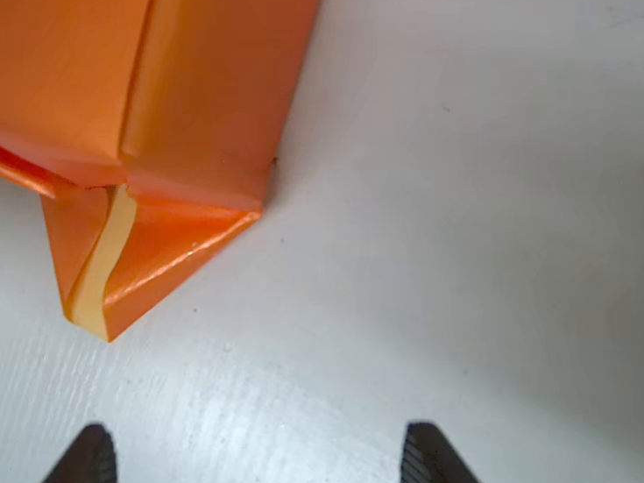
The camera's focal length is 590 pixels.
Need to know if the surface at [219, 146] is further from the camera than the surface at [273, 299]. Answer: No.
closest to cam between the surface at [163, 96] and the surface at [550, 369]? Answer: The surface at [163, 96].
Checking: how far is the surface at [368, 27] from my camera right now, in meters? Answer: 0.202 metres.
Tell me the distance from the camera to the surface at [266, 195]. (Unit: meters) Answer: 0.213 metres.
